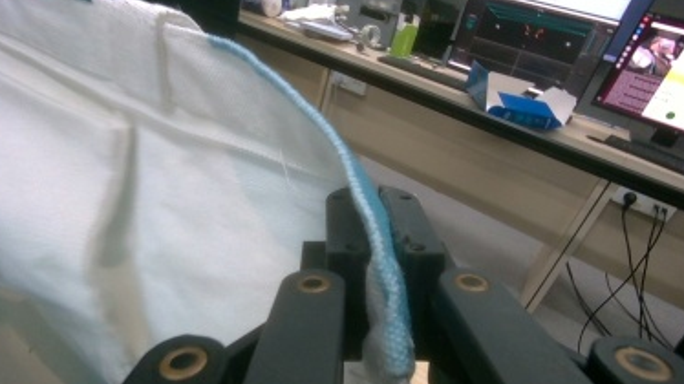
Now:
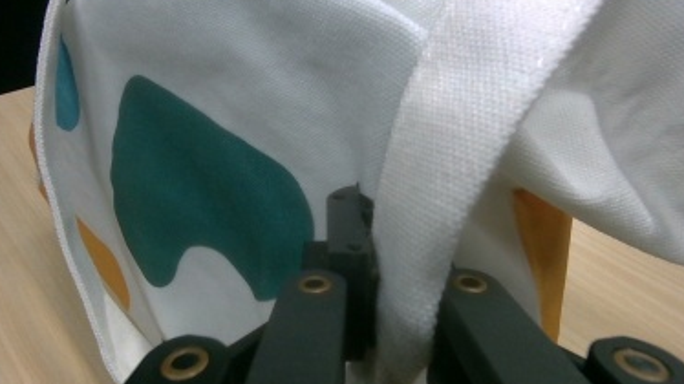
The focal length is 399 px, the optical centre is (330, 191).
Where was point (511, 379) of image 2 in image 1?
on the gripper
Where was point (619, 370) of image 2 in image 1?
on the gripper
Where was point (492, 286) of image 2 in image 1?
on the gripper
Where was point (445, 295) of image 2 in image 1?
on the gripper
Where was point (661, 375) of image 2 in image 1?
on the gripper
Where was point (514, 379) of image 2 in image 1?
on the gripper
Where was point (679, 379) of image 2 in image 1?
on the gripper
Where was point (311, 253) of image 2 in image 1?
on the gripper
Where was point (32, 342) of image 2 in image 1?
out of view
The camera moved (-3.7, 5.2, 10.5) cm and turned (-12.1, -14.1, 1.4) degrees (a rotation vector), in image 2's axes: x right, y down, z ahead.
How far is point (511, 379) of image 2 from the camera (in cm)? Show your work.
Match in image 1: it moves with the camera, so can't triangulate
Estimated depth ≈ 5.0 cm
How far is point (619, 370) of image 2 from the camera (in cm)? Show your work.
Match in image 1: it moves with the camera, so can't triangulate
Estimated depth ≈ 5.3 cm
